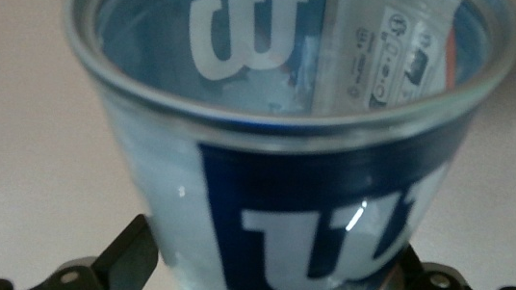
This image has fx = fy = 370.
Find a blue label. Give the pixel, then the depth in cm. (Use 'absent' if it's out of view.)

[240, 195], 8.1 cm

